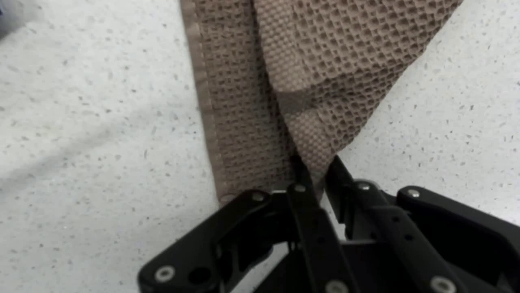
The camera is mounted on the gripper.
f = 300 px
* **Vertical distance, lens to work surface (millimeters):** 157
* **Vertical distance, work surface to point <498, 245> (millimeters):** 90
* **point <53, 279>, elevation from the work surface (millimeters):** 0
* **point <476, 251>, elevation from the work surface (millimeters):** 85
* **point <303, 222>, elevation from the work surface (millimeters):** 78
